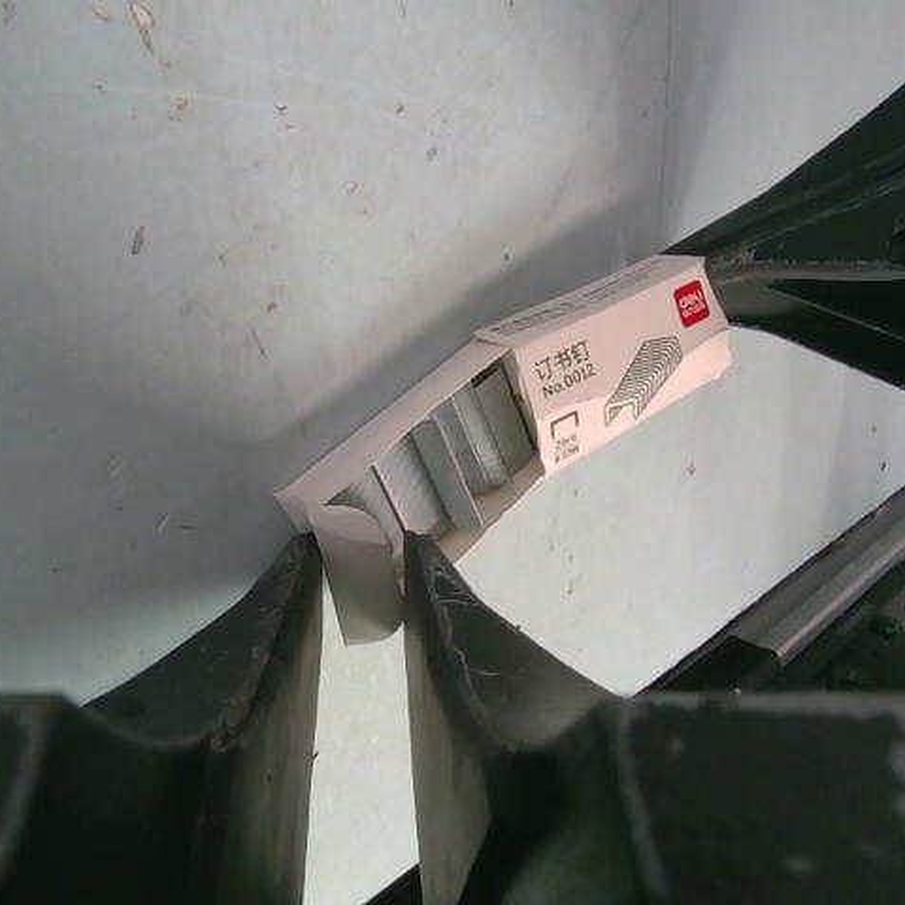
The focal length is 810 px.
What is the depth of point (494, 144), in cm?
15.8
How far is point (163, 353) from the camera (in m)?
0.125
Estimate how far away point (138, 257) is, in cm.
11.8
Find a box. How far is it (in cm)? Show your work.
Location: (594, 359)
Edge pixels: (450, 358), (542, 475)
Apparent span = √((542 - 450)² + (475 - 358)²) = 149 px
True span ≈ 3.0 cm
Distance = focal length × true span / apparent span = 810 × 3.0 / 149 = 16.3 cm
